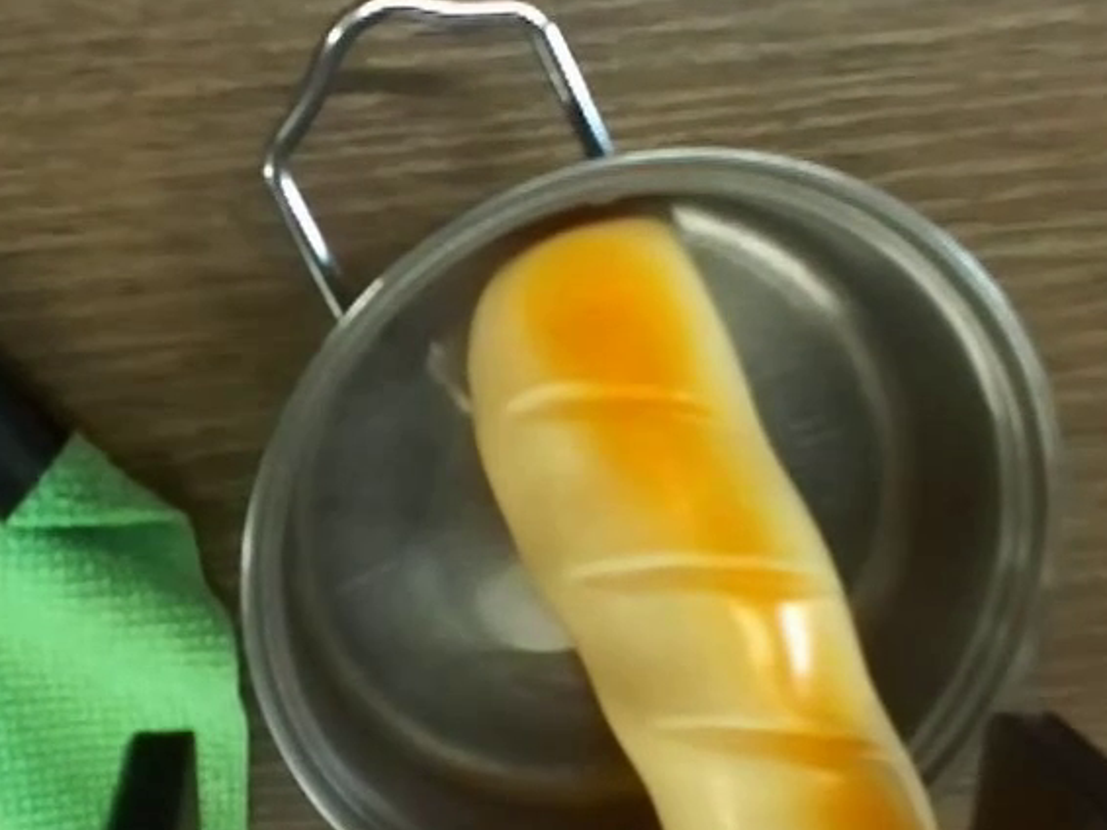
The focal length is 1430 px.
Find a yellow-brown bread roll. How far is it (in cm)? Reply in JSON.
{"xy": [703, 598], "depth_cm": 16.4}
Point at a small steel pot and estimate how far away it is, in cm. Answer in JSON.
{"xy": [353, 695], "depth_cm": 20.0}
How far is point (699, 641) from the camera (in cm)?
16.5
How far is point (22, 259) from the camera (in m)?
0.185
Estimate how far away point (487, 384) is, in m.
0.175
